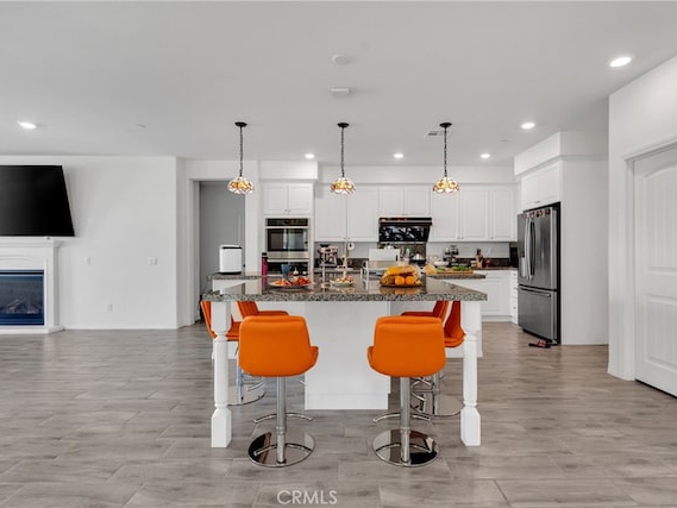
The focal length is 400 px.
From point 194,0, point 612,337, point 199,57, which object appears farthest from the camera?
point 612,337

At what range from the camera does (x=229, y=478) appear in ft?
7.28

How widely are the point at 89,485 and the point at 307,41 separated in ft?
10.2

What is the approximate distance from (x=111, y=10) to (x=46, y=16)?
0.47 m

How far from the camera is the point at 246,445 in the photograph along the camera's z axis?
8.51 ft

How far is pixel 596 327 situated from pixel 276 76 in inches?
198

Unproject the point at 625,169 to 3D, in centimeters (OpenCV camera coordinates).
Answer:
(274, -81, 375)

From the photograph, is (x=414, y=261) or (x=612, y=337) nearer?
(x=612, y=337)

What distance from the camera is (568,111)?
4.42m

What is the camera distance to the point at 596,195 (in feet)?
17.3

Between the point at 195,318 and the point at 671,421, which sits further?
the point at 195,318

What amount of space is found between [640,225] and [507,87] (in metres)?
1.78

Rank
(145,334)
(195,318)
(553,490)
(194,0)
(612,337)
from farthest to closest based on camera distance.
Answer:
(195,318), (145,334), (612,337), (194,0), (553,490)

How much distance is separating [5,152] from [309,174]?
187 inches

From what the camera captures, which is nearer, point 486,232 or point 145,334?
point 145,334

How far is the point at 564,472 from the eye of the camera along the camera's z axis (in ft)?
7.26

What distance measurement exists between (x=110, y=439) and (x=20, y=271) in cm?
525

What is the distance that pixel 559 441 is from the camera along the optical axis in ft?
8.43

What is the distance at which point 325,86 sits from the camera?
3738 millimetres

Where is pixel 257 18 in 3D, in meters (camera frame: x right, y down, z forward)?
(-0.53, -1.56, 2.66)

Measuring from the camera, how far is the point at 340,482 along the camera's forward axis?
2.16 meters

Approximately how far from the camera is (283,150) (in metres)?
6.18

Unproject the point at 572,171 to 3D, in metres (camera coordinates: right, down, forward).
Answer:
(3.14, -1.10, 5.27)
